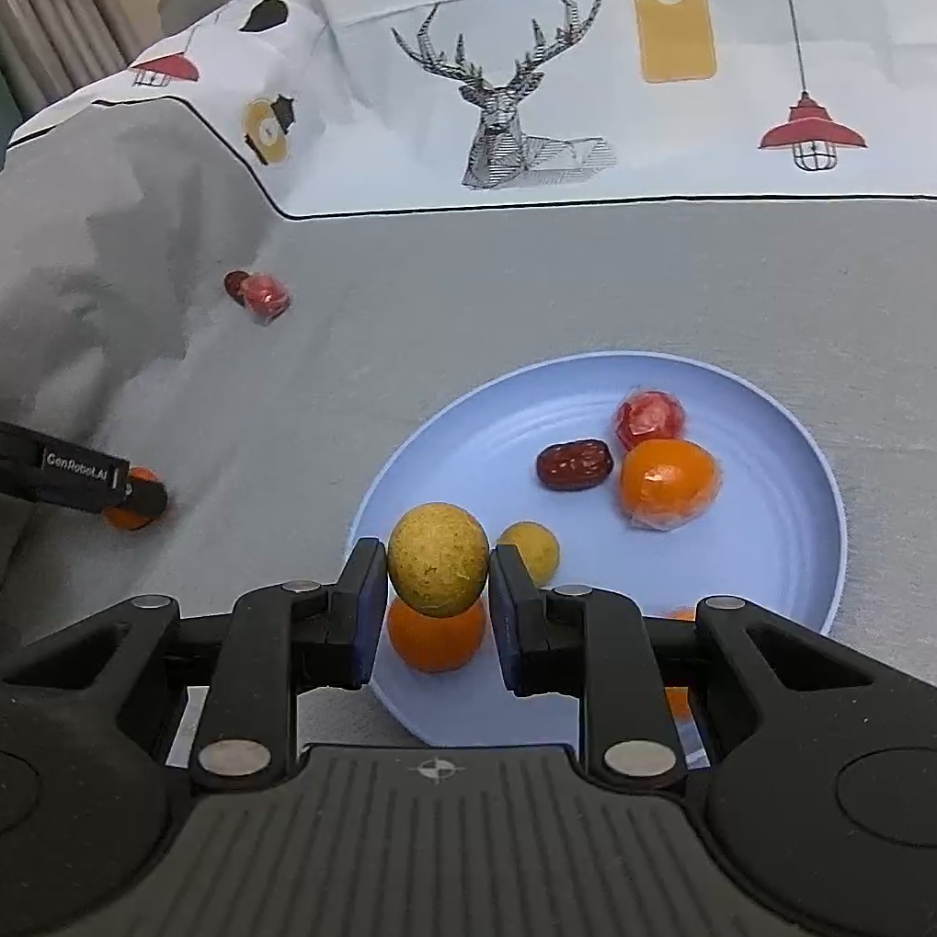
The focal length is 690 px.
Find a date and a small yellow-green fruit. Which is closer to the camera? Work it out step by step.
Date: pixel (575, 463), depth ~ 28.9 cm
Small yellow-green fruit: pixel (437, 546), depth ~ 13.0 cm
Comparison: 13.0 < 28.9
Answer: small yellow-green fruit
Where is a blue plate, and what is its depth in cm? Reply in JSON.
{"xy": [769, 542], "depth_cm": 24.7}
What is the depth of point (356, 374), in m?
0.406
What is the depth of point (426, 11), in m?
0.550
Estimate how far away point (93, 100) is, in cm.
49.8
